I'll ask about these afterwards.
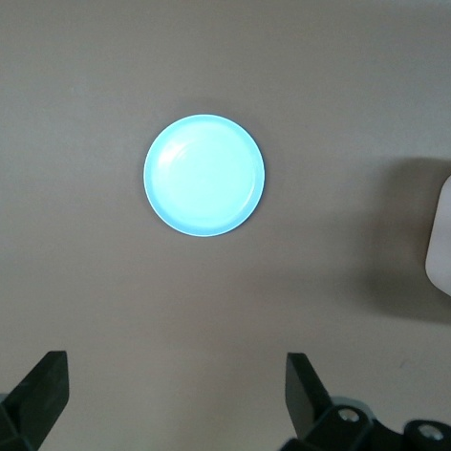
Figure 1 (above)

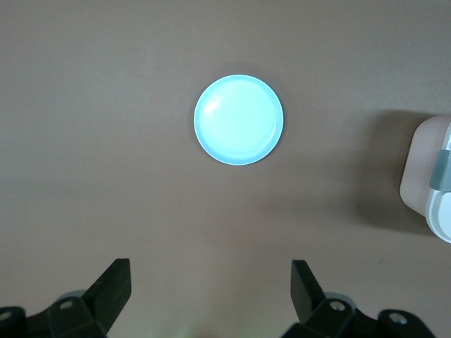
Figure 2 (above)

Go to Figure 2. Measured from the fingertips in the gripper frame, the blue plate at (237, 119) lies three centimetres right, fourteen centimetres up and forty-three centimetres forward.
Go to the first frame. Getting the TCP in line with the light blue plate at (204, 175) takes two centimetres right and twelve centimetres up.
